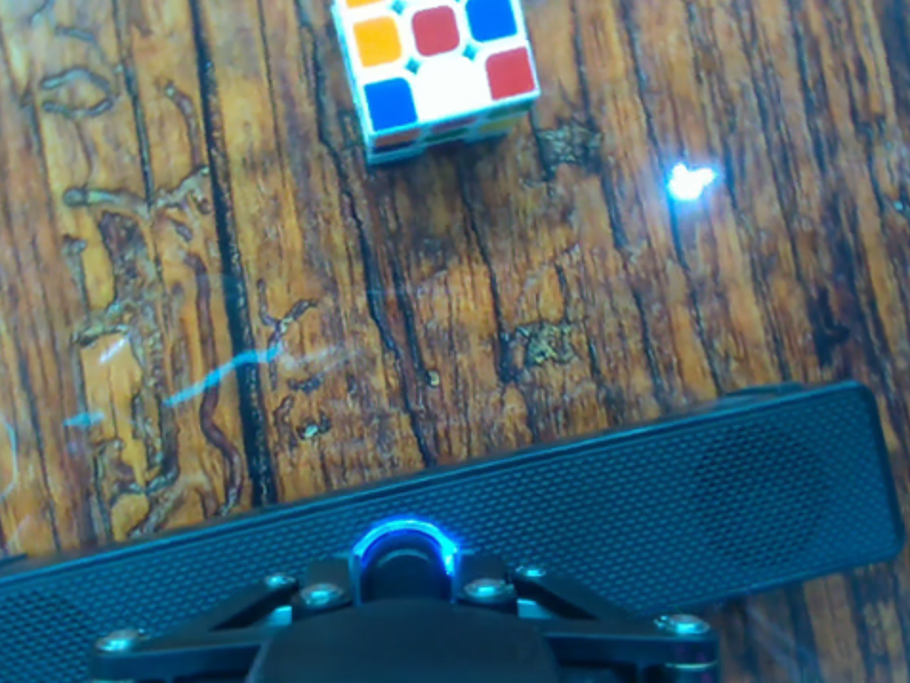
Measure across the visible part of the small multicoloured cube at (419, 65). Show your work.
Actual size ≈ 5.6 cm
Edges: (351, 82), (528, 39)
Apparent size = √((528 - 351)² + (82 - 39)²) = 182 px
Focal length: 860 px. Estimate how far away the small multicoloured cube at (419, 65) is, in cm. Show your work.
Depth = focal length · actual size / apparent size = 860 · 5.6 / 182 = 26.5 cm
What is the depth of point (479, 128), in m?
0.301
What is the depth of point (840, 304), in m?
0.336
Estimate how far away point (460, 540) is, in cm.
27.4
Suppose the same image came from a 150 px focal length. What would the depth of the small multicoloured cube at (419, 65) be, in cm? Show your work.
Depth = focal length · actual size / apparent size = 150 · 5.6 / 182 = 4.6 cm
